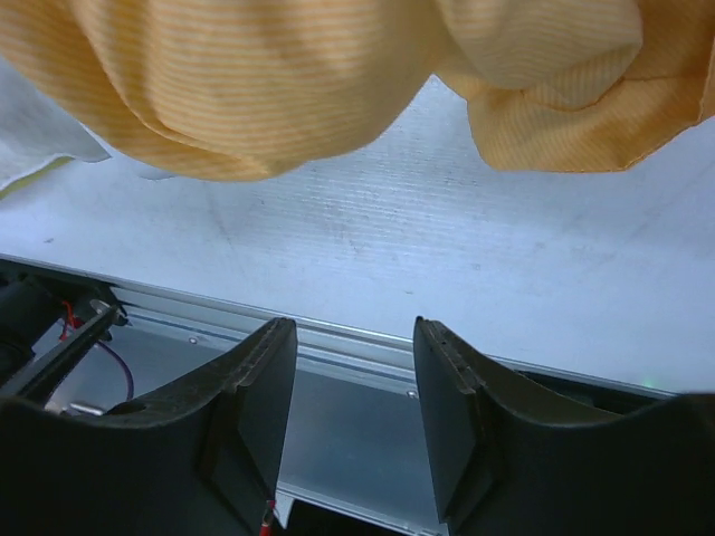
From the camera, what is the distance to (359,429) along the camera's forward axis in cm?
51.4

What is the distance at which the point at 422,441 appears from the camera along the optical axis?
48.5cm

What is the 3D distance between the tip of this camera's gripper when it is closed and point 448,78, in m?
0.117

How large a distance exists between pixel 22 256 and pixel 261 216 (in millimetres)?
346

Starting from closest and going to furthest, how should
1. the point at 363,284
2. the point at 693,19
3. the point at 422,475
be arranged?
1. the point at 693,19
2. the point at 363,284
3. the point at 422,475

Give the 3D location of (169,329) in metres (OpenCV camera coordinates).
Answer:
(-0.207, 0.071, 0.488)

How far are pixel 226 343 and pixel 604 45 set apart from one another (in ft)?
1.395

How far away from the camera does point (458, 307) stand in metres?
0.312

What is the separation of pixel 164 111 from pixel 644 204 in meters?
0.219

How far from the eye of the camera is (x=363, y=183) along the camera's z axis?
0.857ft

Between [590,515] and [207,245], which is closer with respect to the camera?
[590,515]

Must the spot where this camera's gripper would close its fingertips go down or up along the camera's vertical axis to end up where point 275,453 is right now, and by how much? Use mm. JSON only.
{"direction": "down", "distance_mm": 31}

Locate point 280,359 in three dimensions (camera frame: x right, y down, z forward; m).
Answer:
(-0.020, 0.025, 0.121)

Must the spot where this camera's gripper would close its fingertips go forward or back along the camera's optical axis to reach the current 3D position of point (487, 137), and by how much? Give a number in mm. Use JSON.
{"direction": "forward", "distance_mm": 38}

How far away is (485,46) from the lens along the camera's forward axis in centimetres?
12.4

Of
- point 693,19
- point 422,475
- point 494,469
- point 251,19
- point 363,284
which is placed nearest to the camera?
point 494,469

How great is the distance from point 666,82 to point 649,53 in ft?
0.041

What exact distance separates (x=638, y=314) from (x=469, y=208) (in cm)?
12.5

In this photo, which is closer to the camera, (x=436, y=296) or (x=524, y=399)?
(x=524, y=399)

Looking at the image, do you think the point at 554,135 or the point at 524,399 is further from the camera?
the point at 554,135

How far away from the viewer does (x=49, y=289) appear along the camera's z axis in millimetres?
481

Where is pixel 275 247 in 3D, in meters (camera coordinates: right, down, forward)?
(-0.060, -0.014, 0.329)

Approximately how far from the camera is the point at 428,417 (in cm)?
12.5

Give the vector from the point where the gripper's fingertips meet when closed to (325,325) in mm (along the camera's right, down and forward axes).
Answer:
(-23, 32, 233)

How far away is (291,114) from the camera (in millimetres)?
113

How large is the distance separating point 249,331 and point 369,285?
162 mm

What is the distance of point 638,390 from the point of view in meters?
0.313
